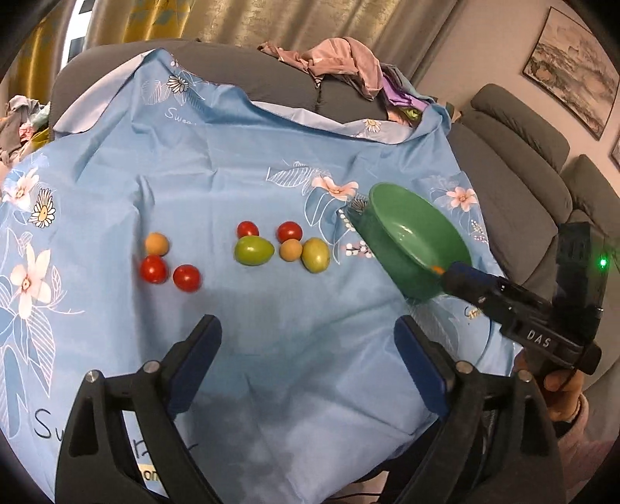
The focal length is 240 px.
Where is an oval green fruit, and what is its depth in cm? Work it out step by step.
Position in the image: (252, 251)
Edges: (234, 250), (274, 250)
Size in the image = 274 - 234 = 40 px
Actual size ≈ 4.5 cm
Depth = focal length · actual size / size in the image = 240 · 4.5 / 40 = 27.0 cm
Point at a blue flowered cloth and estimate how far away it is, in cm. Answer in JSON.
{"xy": [306, 397], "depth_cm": 16.3}
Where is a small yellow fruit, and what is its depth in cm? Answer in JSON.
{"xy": [155, 244], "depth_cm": 21.1}
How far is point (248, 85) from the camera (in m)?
0.47
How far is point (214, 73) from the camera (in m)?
0.41
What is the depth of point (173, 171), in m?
0.27
